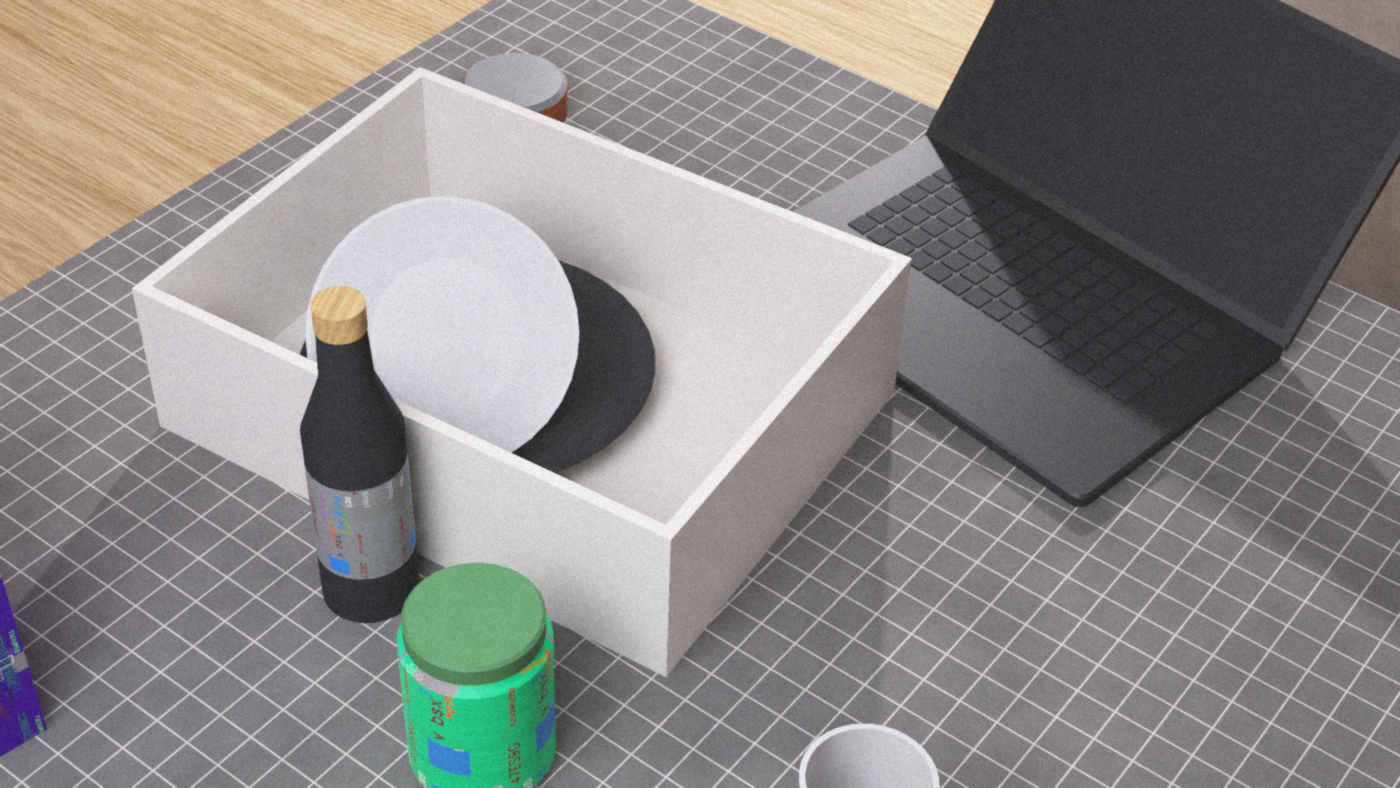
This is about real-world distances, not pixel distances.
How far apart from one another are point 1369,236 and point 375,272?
1.50 metres

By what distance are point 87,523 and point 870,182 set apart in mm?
639

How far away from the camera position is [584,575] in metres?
1.20

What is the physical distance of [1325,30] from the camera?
1.44 metres

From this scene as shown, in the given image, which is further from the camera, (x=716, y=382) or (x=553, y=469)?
(x=716, y=382)

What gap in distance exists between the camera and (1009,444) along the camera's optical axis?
1361 millimetres

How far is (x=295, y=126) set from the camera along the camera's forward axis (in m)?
1.62

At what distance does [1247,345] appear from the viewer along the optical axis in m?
1.44

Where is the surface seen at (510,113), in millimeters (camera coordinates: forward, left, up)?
(1441, 134, 199)

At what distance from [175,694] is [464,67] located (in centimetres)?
67.5

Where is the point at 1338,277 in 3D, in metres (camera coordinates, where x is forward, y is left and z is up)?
(2.488, -0.781, 0.143)

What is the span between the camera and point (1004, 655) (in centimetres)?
124.2

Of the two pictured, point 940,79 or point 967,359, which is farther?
point 940,79

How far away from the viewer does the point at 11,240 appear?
2.49 meters

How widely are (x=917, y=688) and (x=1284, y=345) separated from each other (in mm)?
418

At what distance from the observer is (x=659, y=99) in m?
1.67

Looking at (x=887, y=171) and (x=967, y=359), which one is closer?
(x=967, y=359)
